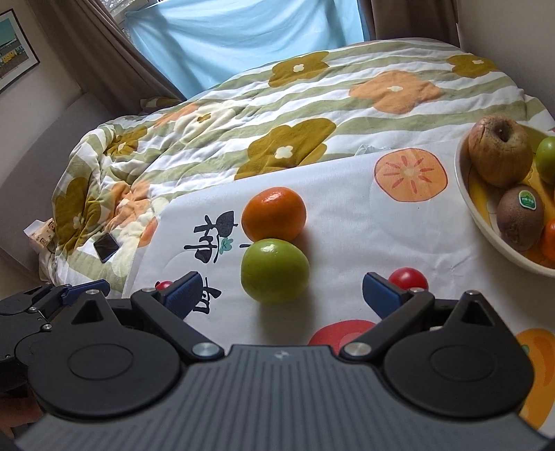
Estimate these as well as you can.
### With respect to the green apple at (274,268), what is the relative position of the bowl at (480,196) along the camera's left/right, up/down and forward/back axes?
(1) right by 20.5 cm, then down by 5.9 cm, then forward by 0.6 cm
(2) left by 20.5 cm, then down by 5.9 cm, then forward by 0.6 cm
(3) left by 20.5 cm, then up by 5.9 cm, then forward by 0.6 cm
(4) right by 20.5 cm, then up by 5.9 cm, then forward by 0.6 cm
4

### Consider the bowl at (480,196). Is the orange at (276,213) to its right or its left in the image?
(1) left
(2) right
1

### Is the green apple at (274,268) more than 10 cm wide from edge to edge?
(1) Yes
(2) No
2

